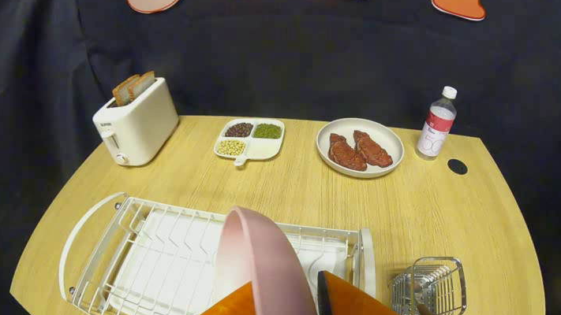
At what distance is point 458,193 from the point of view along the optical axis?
0.43 m

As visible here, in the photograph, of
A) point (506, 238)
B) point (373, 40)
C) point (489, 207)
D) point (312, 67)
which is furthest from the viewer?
point (312, 67)

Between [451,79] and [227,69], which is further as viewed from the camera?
[227,69]

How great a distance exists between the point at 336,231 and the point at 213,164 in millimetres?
317

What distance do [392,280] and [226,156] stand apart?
404 millimetres

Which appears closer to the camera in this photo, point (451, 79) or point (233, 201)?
point (233, 201)

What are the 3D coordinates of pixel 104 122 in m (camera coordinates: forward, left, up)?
(0.435, 0.360, 0.087)

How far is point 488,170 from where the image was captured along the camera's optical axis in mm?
482

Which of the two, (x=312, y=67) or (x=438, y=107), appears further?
(x=312, y=67)

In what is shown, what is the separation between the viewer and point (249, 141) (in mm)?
568

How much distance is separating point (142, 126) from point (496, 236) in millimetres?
757

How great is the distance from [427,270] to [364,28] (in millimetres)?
578

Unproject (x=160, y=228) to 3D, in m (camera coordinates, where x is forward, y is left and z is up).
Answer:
(0.388, 0.204, -0.135)

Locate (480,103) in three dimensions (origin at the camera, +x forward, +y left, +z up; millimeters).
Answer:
(556, -559, 186)

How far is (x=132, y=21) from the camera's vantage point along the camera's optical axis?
60.2 centimetres

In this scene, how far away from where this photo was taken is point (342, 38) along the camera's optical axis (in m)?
0.55

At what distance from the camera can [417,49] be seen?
515 millimetres

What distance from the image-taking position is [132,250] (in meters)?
0.35

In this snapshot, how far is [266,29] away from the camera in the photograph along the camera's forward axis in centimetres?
57.3

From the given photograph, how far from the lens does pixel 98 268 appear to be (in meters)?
0.31

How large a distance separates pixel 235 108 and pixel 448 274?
2.360 feet

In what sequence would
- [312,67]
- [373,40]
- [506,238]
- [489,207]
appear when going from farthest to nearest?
[312,67], [373,40], [489,207], [506,238]

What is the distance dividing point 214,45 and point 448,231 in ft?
2.43
